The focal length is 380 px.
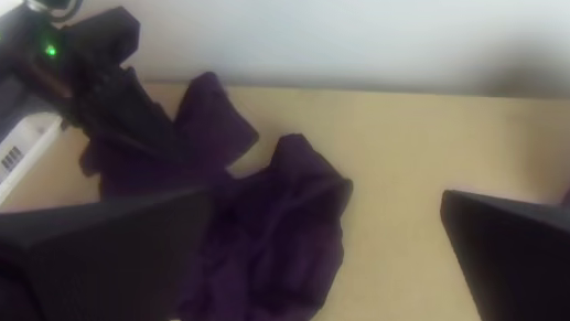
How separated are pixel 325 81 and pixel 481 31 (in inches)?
12.64

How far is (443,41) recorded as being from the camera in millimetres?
547

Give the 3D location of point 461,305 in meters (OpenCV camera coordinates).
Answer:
(0.148, 0.133, 0.290)

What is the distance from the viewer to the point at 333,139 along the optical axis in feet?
1.63

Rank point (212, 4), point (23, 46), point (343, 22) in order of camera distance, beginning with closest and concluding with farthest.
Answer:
point (23, 46)
point (343, 22)
point (212, 4)

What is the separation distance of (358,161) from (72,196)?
0.50 m

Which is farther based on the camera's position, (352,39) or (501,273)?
(352,39)

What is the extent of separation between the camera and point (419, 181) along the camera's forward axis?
401 mm

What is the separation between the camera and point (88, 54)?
245 millimetres

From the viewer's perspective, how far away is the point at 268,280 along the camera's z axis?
0.33 metres

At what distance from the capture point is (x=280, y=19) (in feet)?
2.18

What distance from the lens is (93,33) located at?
25.7cm

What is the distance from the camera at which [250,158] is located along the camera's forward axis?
0.52 m

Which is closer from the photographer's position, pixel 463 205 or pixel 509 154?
pixel 463 205

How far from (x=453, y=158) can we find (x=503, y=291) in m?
0.36

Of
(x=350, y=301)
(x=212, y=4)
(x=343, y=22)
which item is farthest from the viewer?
(x=212, y=4)

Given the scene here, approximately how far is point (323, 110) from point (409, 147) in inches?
6.06

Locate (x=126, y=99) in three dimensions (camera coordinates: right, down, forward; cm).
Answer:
(-11.4, -3.9, 25.1)

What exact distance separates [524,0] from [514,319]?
53.2cm

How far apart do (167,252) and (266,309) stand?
0.25m

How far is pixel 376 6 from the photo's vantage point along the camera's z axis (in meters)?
0.56

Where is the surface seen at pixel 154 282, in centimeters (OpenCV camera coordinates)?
(-3.1, 2.9, 8.2)

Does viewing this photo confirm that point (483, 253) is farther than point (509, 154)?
No
